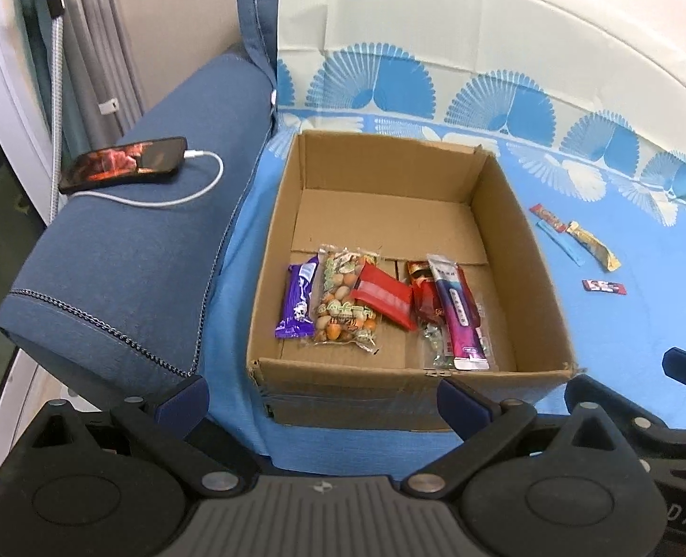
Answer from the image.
At what distance from the camera does pixel (x=421, y=409) appear?
1) 0.293 meters 2) 0.482 meters 3) 0.178 meters 4) 0.108 meters
1
camera distance: pixel (x=468, y=293) less than pixel (x=482, y=366)?
1) No 2) Yes
1
camera to pixel (x=601, y=354) distance pls
1) 0.826 meters 2) 0.395 meters
2
Pixel (x=113, y=307) is how far from the camera?
1) 1.204 meters 2) 0.117 meters 3) 0.254 meters 4) 0.553 meters
3
